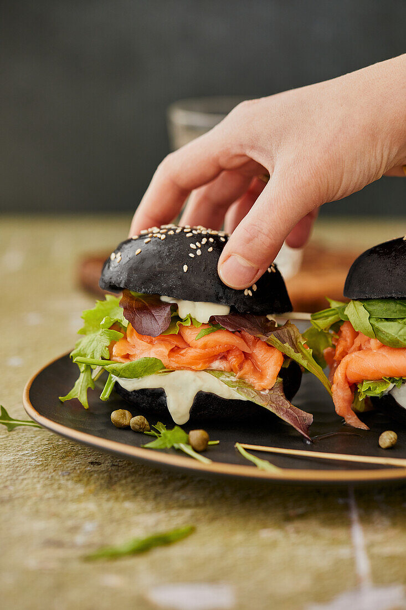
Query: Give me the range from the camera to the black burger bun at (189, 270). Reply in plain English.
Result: I'd estimate 45.8cm.
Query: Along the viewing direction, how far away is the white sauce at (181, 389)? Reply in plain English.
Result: Roughly 45.7cm.
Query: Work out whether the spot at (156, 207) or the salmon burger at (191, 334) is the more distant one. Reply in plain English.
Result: the spot at (156, 207)
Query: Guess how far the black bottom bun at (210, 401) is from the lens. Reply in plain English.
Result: About 45.4cm from the camera.
